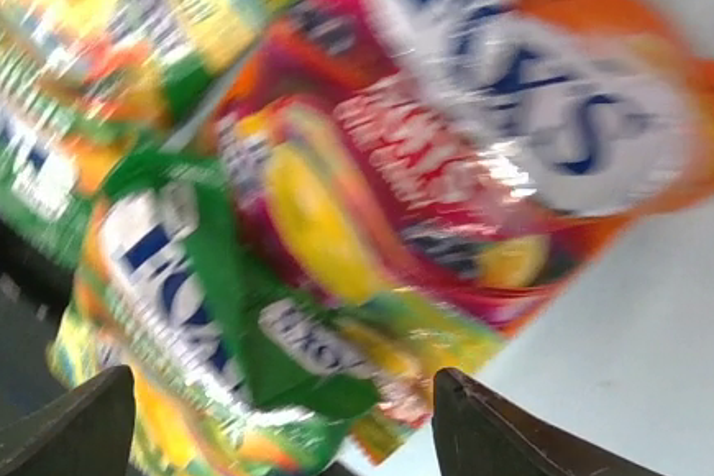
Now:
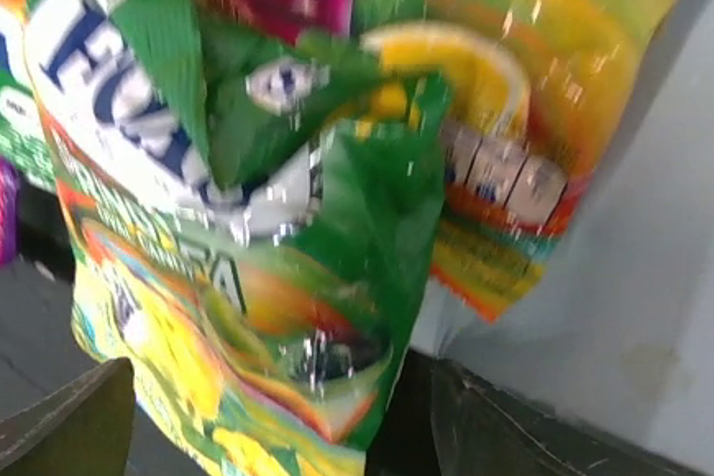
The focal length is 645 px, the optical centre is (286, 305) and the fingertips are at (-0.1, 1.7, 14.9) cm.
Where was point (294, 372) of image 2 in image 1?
out of view
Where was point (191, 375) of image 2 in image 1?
[167, 437]
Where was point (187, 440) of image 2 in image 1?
[145, 465]
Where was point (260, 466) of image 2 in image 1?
out of view
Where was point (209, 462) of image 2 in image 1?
out of view
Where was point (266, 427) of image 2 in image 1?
out of view
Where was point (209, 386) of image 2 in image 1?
[183, 450]
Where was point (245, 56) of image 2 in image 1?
[265, 294]
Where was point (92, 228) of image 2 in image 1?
[115, 336]
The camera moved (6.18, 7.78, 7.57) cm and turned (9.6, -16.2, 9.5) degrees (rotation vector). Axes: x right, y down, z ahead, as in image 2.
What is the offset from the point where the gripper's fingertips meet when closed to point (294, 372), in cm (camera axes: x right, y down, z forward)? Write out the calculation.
Same point in image 1: out of view, so can't triangulate
Estimated depth: about 12.7 cm
Right of the camera = (x - centre x) * depth / focal length = (294 - 286) * 12.7 / 645 = 0.2 cm
Down from the camera = (y - centre y) * depth / focal length = (372 - 305) * 12.7 / 645 = 1.3 cm
Offset = (right, down, depth) - fingertips = (0.2, 1.3, 12.7) - (-0.1, 1.7, 14.9) = (0.3, -0.4, -2.2) cm
Between the fingers? no
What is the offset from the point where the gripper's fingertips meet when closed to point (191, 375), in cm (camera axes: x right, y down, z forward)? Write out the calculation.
Same point in image 1: (167, 437)
Lens distortion: small
Corrected for the turn = (167, 437) rotated by (-9.6, 16.2, -9.5) degrees = (383, 557)
Disparity in x = 383 - 191 = 192 px
Pixels from centre = 383 - 286 = 97 px
Depth = (focal length * move right - pixels from centre * move ahead) / disparity = (645 * 6.18 - 97 * 7.57) / 192 = (3986.1 - 734.29) / 192 = 3251.81 / 192 = 16.9 cm
Right of the camera = (x - centre x) * depth / focal length = (191 - 286) * 16.9 / 645 = -2.5 cm
Down from the camera = (y - centre y) * depth / focal length = (375 - 305) * 16.9 / 645 = 1.8 cm
Offset = (right, down, depth) - fingertips = (-2.5, 1.8, 16.9) - (-0.1, 1.7, 14.9) = (-2.4, 0.1, 2.0) cm
Between the fingers? maybe
